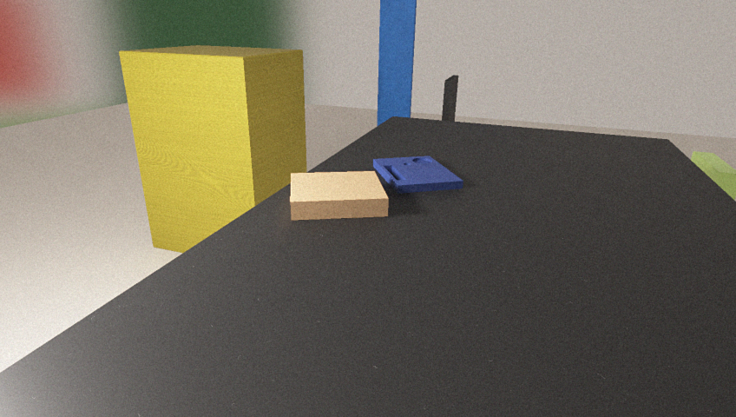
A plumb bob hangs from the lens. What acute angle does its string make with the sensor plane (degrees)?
22

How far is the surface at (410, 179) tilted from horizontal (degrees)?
0

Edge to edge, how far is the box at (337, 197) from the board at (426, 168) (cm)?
4

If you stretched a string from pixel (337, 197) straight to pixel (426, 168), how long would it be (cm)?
29

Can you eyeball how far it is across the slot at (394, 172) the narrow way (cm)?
2

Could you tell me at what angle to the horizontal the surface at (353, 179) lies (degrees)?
0

